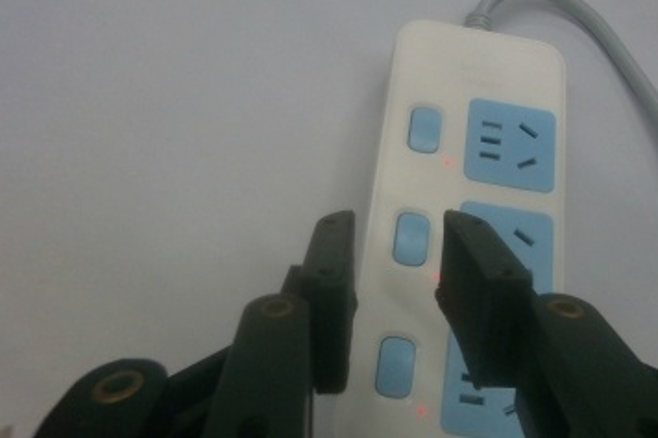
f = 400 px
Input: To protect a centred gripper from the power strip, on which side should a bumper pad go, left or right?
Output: right
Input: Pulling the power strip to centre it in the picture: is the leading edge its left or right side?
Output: left
